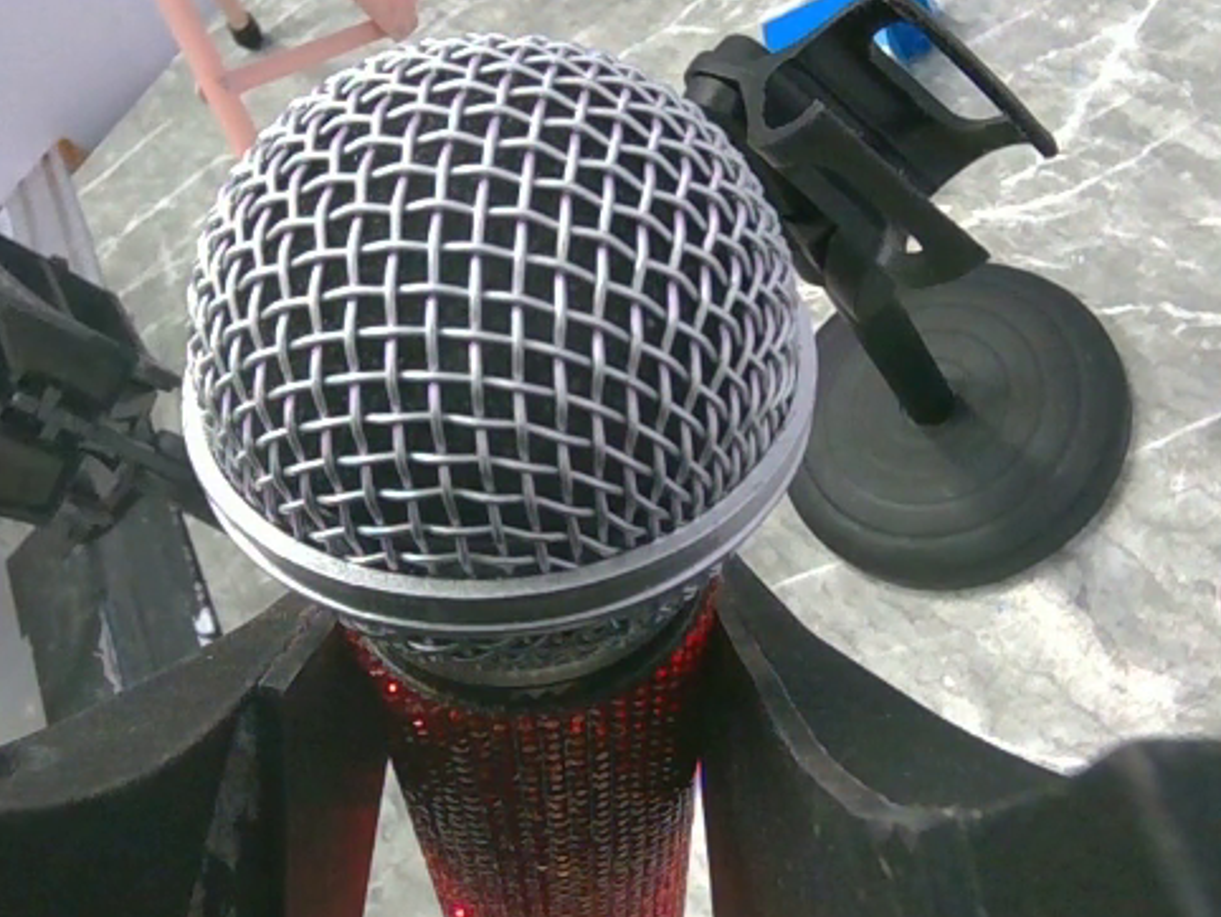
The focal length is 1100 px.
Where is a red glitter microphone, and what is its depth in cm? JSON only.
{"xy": [500, 363], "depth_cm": 7.7}
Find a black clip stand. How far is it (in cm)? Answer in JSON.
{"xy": [971, 421], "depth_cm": 35.1}
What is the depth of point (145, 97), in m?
0.818
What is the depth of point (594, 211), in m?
0.081
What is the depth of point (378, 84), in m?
0.087
